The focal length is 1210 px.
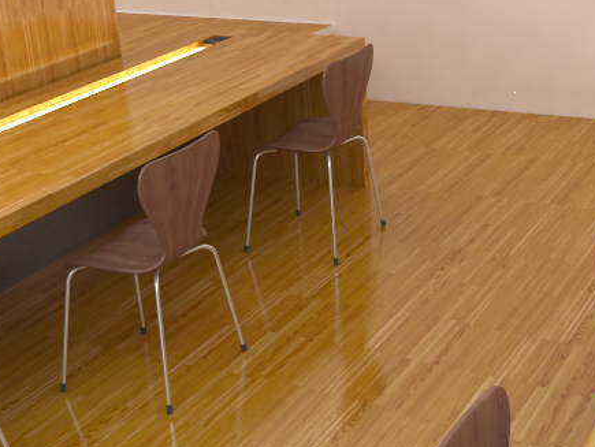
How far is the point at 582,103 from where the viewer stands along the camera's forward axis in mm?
5803

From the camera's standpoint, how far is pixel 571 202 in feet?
15.4

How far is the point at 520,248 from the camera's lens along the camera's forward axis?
4.30 m

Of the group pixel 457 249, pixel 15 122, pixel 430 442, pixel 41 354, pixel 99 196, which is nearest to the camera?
pixel 430 442

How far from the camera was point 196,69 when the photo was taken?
447cm

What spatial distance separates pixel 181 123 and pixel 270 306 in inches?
25.5

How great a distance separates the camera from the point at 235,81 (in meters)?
4.27

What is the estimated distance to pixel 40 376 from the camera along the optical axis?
3574 millimetres

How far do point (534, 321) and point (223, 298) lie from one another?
40.5 inches

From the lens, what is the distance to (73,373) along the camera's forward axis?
3.58 metres

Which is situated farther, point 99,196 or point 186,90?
point 99,196

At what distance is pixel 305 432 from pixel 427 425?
32 cm

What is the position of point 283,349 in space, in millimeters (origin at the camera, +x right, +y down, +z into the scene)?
(-41, 379, 3646)

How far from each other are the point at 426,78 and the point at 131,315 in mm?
2695

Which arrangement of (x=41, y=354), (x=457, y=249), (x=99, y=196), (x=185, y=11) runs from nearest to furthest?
1. (x=41, y=354)
2. (x=457, y=249)
3. (x=99, y=196)
4. (x=185, y=11)

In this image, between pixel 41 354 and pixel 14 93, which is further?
pixel 14 93

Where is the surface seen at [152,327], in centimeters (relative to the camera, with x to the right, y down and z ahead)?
(-46, 33, 385)

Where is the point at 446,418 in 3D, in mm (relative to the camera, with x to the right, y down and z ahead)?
(397, 520, 3187)

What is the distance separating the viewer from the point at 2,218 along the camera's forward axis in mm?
3073

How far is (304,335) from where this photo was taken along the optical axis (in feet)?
12.2

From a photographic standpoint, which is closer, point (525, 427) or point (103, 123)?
point (525, 427)

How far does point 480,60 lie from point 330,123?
1721mm

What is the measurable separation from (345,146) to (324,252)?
2.48 feet
